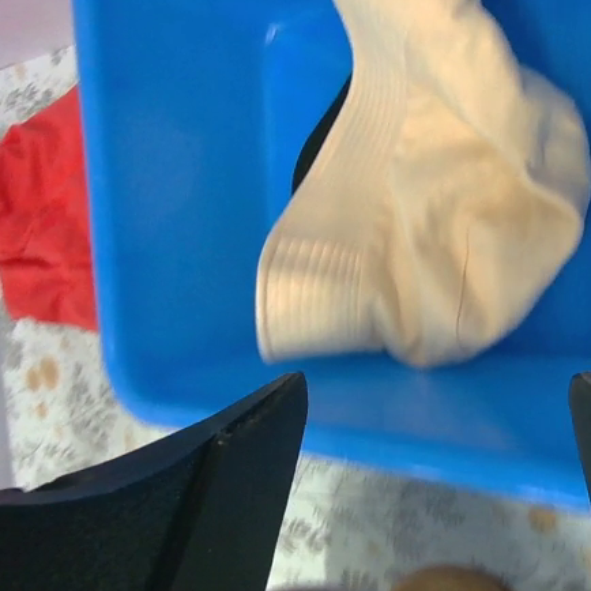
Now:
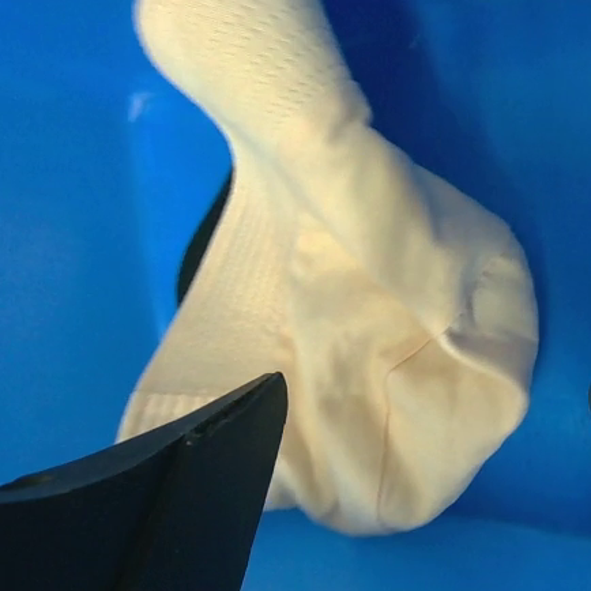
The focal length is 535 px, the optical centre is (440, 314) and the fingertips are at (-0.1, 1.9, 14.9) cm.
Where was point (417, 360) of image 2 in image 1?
[498, 197]
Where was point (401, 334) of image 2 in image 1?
[488, 174]
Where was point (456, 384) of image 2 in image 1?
[528, 216]
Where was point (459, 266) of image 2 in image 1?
[538, 116]
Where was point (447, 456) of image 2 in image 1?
[517, 278]
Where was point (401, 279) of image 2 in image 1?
[495, 125]
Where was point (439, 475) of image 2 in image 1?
[508, 295]
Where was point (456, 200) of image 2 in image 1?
[537, 76]
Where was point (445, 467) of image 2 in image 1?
[515, 287]
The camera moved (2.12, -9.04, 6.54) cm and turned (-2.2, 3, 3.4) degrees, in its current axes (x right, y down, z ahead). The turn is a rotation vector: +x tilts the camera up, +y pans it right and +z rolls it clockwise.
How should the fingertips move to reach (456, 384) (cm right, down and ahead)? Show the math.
In image 1: (528, 216)
Lens distortion: small
Without the rotation = (528, 216) rotated by (2.2, -3, -3.4) degrees = (493, 191)
Parallax in y = 191 − 384 = -193 px
Pixels from centre = 191 − 314 = -123 px
Depth = (focal length × move down − pixels from centre × move ahead) / parallax = (535 × (-9.04) − (-123) × 6.54) / (-193) = (-4836.4 − (-804.42)) / (-193) = -4031.98 / (-193) = 20.9 cm
Right of the camera = (x − centre x) × depth / focal length = (456 − 440) × 20.9 / 535 = 0.6 cm
Down from the camera = (y − centre y) × depth / focal length = (384 − 314) × 20.9 / 535 = 2.7 cm
From the fingertips = (right, down, depth) − fingertips = (0.6, 2.7, 20.9) − (-0.1, 1.9, 14.9) = (0.7, 0.8, 6.0) cm
Is that point where the fingertips would close? no
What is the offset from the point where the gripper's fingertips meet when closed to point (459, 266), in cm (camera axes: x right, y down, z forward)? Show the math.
In image 1: (538, 116)
Lens distortion: small
Without the rotation = (538, 116) rotated by (2.2, -3, -3.4) degrees = (498, 89)
Parallax in y = 89 − 266 = -177 px
Pixels from centre = 89 − 314 = -225 px
Depth = (focal length × move down − pixels from centre × move ahead) / parallax = (535 × (-9.04) − (-225) × 6.54) / (-177) = (-4836.4 − (-1471.5)) / (-177) = -3364.9 / (-177) = 19.0 cm
Right of the camera = (x − centre x) × depth / focal length = (459 − 440) × 19.0 / 535 = 0.7 cm
Down from the camera = (y − centre y) × depth / focal length = (266 − 314) × 19.0 / 535 = -1.7 cm
From the fingertips = (right, down, depth) − fingertips = (0.7, -1.7, 19.0) − (-0.1, 1.9, 14.9) = (0.8, -3.6, 4.1) cm
Is that point where the fingertips would close? no
